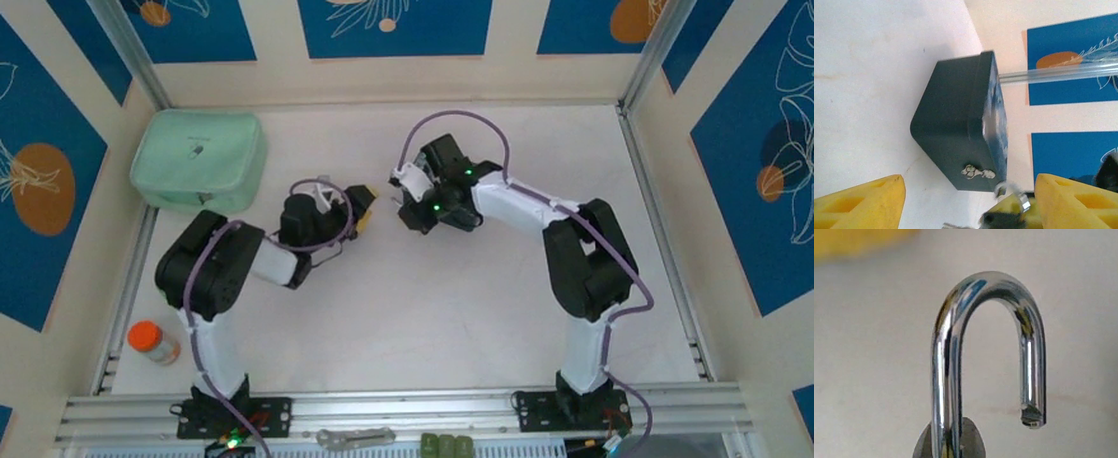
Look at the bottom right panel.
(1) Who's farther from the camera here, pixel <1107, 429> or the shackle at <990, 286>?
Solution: My answer is pixel <1107, 429>.
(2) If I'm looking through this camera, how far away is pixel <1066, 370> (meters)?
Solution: 0.167 m from the camera.
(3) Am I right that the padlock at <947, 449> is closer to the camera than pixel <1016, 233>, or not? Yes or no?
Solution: Yes
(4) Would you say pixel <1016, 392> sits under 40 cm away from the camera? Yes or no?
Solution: Yes
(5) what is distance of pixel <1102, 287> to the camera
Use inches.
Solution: 6.7 in, roughly.
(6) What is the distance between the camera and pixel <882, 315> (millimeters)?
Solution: Roughly 180 mm from the viewpoint.
